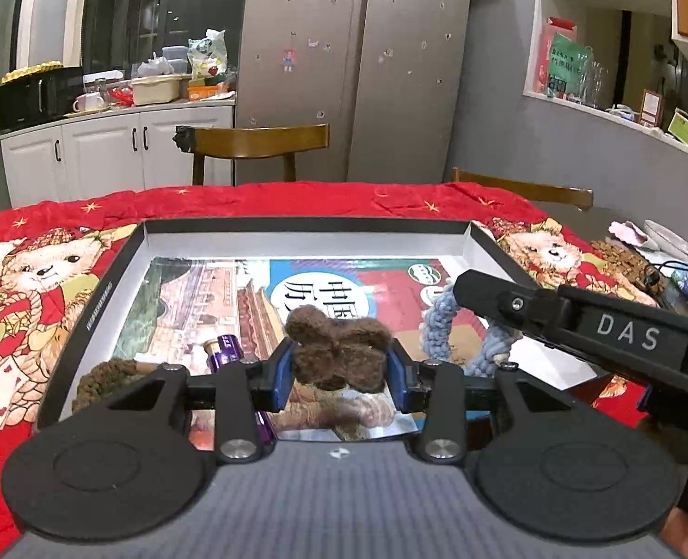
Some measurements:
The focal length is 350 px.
the spot at pixel (77, 345)-to-spot at pixel (404, 196) depth gap ... 334 millimetres
more remote of the spot at pixel (457, 204) and the spot at pixel (370, 425) ... the spot at pixel (457, 204)
estimated depth of the spot at pixel (93, 80) ... 1282 millimetres
farther one between the spot at pixel (346, 278) and the spot at pixel (216, 191) ... the spot at pixel (216, 191)
line length the spot at pixel (457, 204) to the spot at pixel (346, 278) ... 271 millimetres
